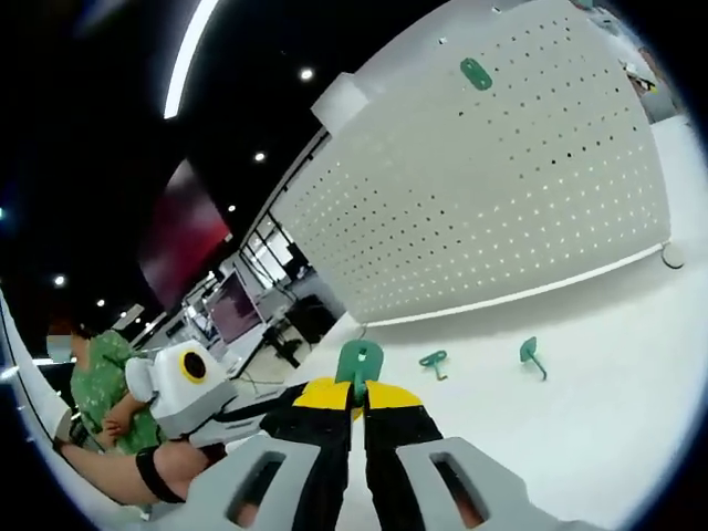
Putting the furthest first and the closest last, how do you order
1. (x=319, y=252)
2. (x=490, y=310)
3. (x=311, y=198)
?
(x=319, y=252) → (x=311, y=198) → (x=490, y=310)

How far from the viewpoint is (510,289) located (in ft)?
1.028

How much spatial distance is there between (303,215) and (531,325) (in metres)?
0.463

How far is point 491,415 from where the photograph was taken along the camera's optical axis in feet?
0.621

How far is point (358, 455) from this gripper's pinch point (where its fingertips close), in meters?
0.224

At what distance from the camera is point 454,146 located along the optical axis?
248mm

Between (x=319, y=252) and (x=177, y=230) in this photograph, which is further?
(x=177, y=230)

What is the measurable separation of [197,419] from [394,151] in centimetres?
37.2

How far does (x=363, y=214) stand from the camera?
0.392 m

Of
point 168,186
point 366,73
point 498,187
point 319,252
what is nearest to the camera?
point 498,187

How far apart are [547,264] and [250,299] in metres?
0.837

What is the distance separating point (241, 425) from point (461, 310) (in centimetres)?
38.5

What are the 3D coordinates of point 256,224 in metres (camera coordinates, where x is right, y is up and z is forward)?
(-2.556, 1.245, 5.409)

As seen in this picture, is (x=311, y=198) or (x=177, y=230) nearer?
(x=311, y=198)

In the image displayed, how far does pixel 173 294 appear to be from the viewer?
29.84 inches

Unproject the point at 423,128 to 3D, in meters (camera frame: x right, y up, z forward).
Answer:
(0.085, 0.189, 0.255)

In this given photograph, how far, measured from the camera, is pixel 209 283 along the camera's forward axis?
5497 mm

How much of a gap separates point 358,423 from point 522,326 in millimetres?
278

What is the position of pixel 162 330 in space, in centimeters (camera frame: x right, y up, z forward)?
(-512.4, -148.8, 439.9)

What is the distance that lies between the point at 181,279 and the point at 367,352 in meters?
0.906

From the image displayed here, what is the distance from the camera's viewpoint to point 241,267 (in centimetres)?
600.7

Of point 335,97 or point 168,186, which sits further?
point 335,97

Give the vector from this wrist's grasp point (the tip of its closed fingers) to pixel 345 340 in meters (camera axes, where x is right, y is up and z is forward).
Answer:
(-0.043, -0.119, 0.467)

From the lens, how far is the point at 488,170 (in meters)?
0.242

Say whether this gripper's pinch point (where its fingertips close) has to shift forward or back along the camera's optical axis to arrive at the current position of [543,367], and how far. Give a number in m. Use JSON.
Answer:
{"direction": "forward", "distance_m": 0.060}

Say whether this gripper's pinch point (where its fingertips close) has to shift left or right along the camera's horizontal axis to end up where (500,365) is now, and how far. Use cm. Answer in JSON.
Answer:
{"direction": "right", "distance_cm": 16.9}

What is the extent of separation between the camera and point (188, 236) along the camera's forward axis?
647 millimetres
